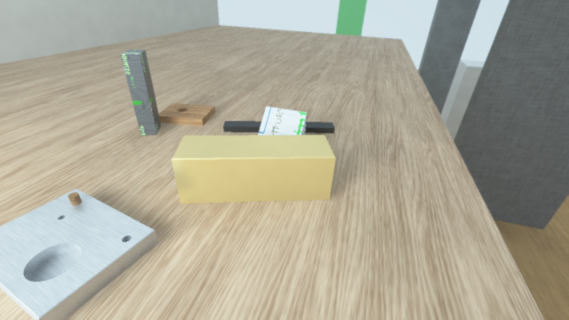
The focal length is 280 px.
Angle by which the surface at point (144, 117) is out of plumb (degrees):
0 degrees
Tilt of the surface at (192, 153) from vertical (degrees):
90 degrees
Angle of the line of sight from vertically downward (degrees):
59 degrees
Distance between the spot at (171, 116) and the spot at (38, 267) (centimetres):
24 cm
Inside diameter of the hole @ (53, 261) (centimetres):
3 cm
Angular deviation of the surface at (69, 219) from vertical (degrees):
89 degrees
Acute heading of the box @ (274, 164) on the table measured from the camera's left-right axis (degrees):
5 degrees
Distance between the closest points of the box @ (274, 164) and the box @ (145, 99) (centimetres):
11 cm
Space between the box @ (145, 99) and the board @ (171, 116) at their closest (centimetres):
1 cm
